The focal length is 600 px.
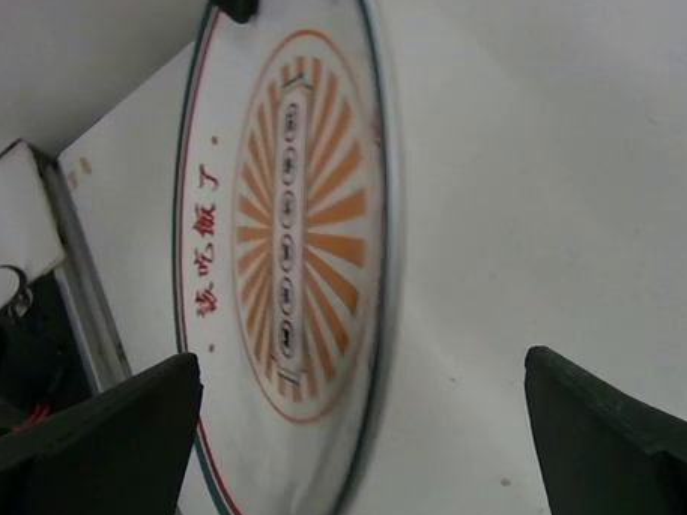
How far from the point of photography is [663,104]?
38.2 cm

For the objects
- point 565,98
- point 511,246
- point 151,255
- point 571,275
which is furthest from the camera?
point 151,255

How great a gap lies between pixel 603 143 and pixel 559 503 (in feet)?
1.078

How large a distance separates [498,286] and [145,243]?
12.76 inches

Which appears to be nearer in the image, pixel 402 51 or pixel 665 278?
pixel 665 278

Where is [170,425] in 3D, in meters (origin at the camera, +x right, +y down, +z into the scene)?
(-0.037, 0.036, 0.129)

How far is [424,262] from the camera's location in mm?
412

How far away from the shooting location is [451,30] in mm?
487

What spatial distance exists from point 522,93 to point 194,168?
28.7 centimetres

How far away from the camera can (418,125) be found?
0.460 meters

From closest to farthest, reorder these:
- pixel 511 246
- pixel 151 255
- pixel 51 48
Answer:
pixel 511 246 < pixel 151 255 < pixel 51 48

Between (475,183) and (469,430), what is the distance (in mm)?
172

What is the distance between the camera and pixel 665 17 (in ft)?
1.335

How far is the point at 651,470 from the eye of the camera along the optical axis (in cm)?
7.4

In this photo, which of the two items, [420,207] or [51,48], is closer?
[420,207]

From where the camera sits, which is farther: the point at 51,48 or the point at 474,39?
the point at 51,48

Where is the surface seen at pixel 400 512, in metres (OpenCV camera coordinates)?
(0.035, 0.156, 0.352)

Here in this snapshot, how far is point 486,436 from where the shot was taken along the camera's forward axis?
34.8cm

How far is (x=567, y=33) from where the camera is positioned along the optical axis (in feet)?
1.432

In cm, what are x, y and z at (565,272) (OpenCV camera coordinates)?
(14.0, 0.9, 36.5)

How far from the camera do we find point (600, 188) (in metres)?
0.378

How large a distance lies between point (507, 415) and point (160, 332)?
0.956ft

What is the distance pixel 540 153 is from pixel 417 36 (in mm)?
164
